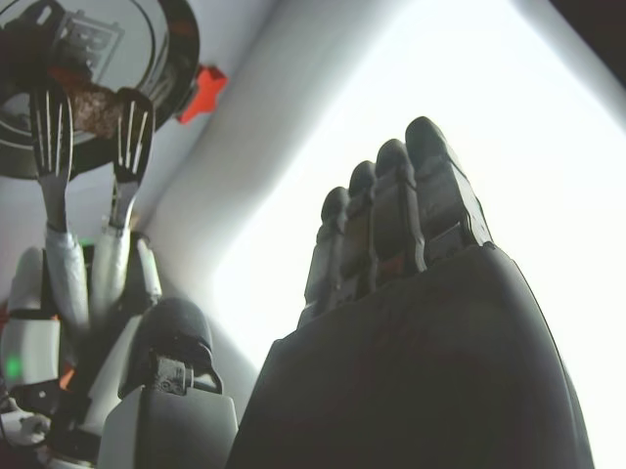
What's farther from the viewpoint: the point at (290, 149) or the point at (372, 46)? point at (290, 149)
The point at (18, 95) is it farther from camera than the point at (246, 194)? no
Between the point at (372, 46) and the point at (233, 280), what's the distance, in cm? 33.6
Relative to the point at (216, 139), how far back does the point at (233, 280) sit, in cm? 7.8
